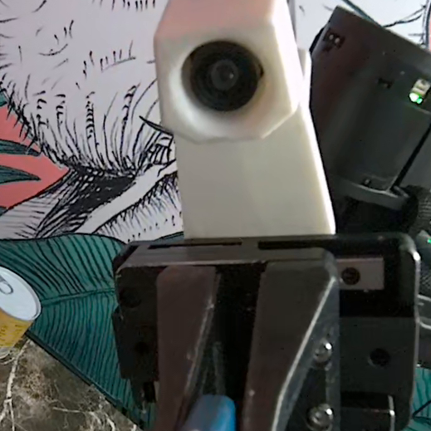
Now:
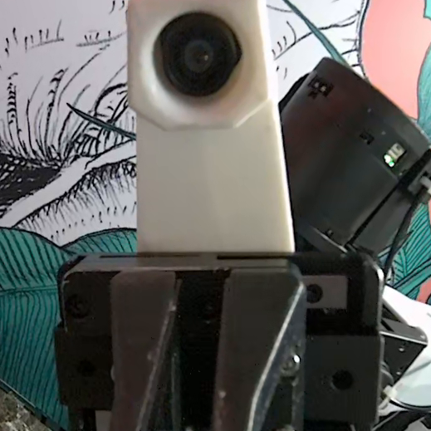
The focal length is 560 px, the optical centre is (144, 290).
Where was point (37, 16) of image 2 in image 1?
[111, 38]
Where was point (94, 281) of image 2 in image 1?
[143, 276]
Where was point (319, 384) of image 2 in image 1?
moved
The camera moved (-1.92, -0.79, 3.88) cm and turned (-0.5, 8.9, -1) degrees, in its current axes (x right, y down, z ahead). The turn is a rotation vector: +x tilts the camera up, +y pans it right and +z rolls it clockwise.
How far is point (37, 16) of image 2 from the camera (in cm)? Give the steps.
In image 1: (111, 38)
Lens distortion: small, but non-square pixels can throw off triangulation
Estimated depth ≈ 58.7 cm
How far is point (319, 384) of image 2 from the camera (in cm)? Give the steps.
In image 1: it moved, so can't triangulate
Estimated depth ≈ 17.6 cm
